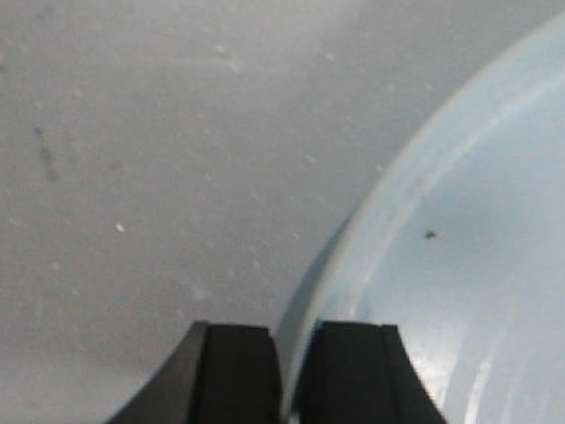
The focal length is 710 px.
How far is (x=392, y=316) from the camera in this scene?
132mm

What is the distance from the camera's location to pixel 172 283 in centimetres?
12.6

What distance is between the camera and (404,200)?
13.0cm

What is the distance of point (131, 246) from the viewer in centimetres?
12.4

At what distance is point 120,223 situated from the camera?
0.405ft

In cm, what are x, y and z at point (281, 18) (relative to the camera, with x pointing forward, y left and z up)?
(12.2, 0.0, 3.3)

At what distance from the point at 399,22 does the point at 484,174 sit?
0.104 feet

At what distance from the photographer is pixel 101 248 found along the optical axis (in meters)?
0.12

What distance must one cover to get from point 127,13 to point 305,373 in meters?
0.07

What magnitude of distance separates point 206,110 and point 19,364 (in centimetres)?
5.4

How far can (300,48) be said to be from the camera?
4.85 inches

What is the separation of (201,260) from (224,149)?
2.0cm

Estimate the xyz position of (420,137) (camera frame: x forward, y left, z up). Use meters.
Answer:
(0.128, -0.025, 0.013)

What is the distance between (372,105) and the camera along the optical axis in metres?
0.13

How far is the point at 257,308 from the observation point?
12.9cm

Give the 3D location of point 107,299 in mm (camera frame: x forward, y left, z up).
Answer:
(125, 31, -15)

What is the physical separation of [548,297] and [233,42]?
2.97 inches

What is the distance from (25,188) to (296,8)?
5.5cm
